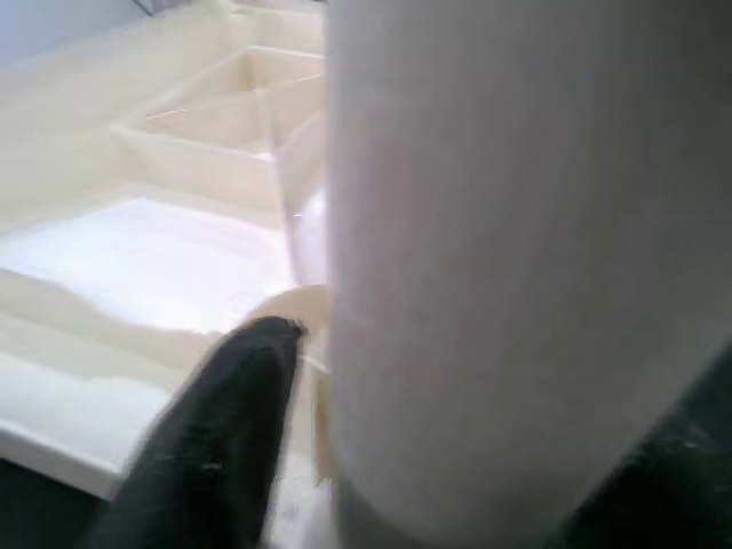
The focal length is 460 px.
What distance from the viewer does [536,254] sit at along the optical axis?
7.0cm

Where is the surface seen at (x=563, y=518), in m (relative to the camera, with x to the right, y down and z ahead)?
(0.027, 0.035, 0.064)

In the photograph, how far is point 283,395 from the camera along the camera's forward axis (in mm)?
77

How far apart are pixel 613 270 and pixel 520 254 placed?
0.01 meters

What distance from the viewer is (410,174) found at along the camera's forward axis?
0.265 ft

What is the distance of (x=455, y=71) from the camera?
72mm

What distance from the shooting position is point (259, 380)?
0.243 feet

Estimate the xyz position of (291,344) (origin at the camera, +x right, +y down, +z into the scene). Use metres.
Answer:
(-0.013, 0.013, 0.079)

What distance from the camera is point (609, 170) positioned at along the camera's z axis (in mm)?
64

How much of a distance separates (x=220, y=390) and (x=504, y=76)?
0.206ft

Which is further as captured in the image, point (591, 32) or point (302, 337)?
point (302, 337)

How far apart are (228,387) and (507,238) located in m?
0.05

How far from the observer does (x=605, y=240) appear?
0.07 metres

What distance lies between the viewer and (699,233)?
0.07 meters

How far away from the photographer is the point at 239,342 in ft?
0.25

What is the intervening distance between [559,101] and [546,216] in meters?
0.02

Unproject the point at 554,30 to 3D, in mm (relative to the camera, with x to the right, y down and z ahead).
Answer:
(26, -33, 63)

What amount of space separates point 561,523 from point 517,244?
4.0cm
